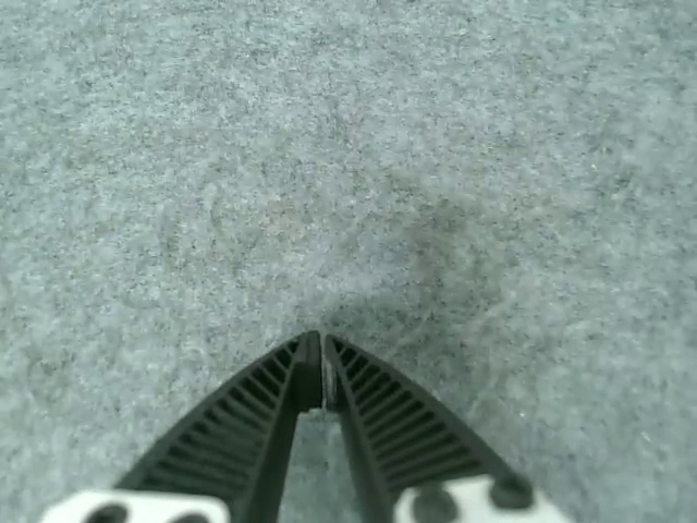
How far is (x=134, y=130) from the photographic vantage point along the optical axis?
19.6 cm

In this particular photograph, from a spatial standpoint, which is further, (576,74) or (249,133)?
(576,74)

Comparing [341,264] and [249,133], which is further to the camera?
[249,133]

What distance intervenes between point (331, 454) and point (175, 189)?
0.111 metres

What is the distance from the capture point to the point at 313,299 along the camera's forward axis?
0.558ft

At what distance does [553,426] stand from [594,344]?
32 mm

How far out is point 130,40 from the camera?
0.705 ft

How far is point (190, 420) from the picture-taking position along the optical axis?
0.315 feet

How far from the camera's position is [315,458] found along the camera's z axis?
15.0cm

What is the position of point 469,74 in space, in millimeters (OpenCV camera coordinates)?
(54, -82, 216)

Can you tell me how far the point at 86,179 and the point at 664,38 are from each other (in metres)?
0.262

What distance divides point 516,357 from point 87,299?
14.6cm

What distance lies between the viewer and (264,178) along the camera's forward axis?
0.622ft

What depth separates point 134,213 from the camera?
18.1cm

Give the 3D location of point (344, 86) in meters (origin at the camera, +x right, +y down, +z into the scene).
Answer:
(-0.001, -0.075, 0.210)

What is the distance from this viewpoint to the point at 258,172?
0.624 ft

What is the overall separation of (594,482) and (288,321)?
10.8cm

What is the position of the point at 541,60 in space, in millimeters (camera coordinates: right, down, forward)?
(87, -91, 221)

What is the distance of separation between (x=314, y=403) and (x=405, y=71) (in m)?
0.154

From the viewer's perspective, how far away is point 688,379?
164mm

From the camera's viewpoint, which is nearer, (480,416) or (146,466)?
(146,466)

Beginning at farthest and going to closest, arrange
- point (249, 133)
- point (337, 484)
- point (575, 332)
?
point (249, 133) → point (575, 332) → point (337, 484)

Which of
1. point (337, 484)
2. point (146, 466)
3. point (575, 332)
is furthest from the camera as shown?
point (575, 332)
